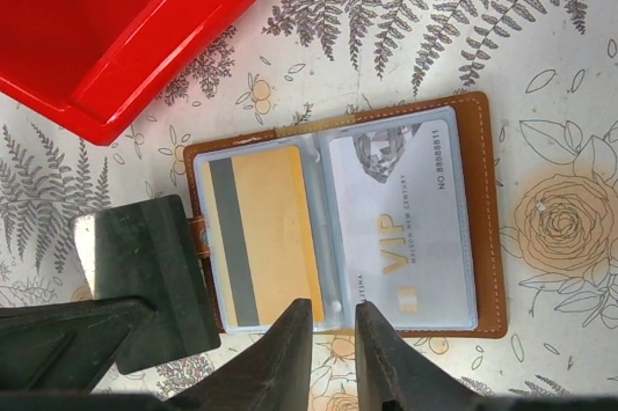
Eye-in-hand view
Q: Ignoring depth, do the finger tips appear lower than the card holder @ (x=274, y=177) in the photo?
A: yes
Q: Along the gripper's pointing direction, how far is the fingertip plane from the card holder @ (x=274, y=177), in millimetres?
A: 97 mm
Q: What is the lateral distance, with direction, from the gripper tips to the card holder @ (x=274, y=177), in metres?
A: 0.028 m left
